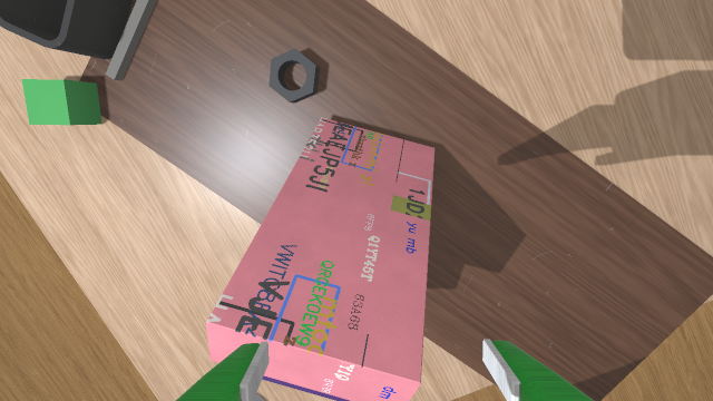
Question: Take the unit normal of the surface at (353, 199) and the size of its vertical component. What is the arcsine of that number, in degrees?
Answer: 27

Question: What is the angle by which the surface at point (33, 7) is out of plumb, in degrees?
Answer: 0

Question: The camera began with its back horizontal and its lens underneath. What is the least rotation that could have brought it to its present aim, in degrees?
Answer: 13

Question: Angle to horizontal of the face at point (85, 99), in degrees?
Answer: 90

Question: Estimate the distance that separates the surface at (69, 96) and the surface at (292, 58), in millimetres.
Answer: 196

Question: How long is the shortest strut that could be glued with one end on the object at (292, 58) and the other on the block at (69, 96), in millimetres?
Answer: 172

